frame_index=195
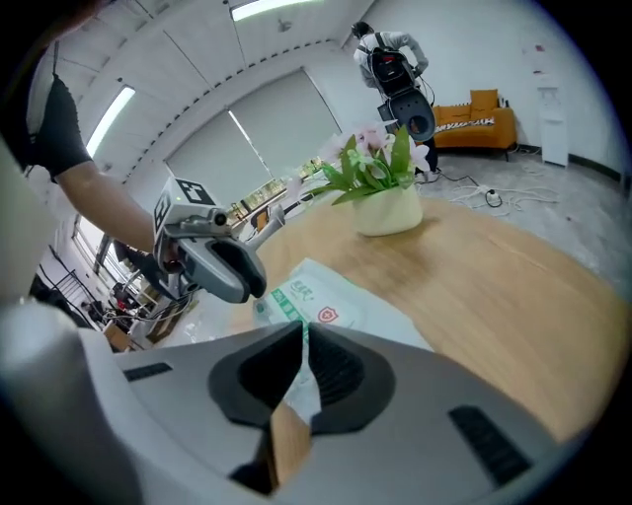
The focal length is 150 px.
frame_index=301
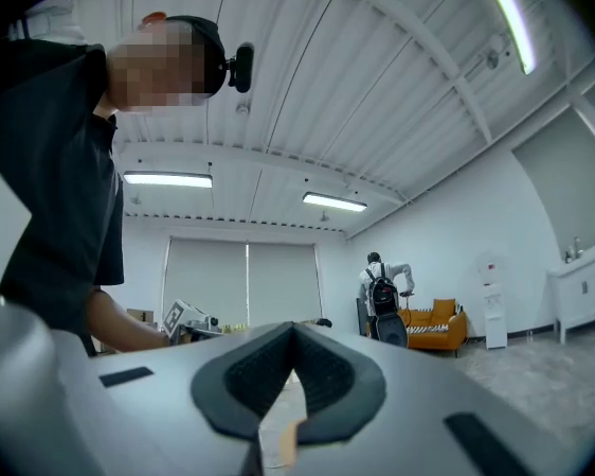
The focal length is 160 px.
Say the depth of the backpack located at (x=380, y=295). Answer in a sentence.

From the viewpoint of this photo, the backpack located at (x=380, y=295) is 1.69 m away.

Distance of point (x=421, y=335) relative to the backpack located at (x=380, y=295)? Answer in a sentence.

The estimated distance from point (x=421, y=335) to the backpack located at (x=380, y=295) is 1.20 m.

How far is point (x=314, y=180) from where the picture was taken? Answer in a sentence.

By my estimate, point (x=314, y=180) is 2.48 m from the camera.

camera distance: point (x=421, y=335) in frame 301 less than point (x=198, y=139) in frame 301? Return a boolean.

false

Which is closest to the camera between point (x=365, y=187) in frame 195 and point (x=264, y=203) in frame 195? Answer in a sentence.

Between point (x=365, y=187) in frame 195 and point (x=264, y=203) in frame 195, the one closer to the camera is point (x=365, y=187) in frame 195.

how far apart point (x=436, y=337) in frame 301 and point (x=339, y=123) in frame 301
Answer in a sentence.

The Euclidean distance from point (x=436, y=337) in frame 301 to point (x=339, y=123) in frame 301 measures 3.06 m.

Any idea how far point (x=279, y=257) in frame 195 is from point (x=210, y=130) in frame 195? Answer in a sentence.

The vector from point (x=279, y=257) in frame 195 to point (x=210, y=130) in frame 195 has a length of 3.58 m.

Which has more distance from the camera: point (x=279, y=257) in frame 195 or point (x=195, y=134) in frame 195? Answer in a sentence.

Of point (x=195, y=134) in frame 195 and point (x=279, y=257) in frame 195, the more remote from the camera is point (x=195, y=134) in frame 195.

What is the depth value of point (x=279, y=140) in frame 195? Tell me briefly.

Point (x=279, y=140) in frame 195 is at a depth of 2.54 m.

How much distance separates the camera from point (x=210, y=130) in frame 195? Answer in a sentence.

Along the camera's viewing axis, point (x=210, y=130) in frame 195 is 2.17 m out.

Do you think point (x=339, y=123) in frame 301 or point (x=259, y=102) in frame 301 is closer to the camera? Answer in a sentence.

Between point (x=339, y=123) in frame 301 and point (x=259, y=102) in frame 301, the one more in the foreground is point (x=259, y=102) in frame 301.

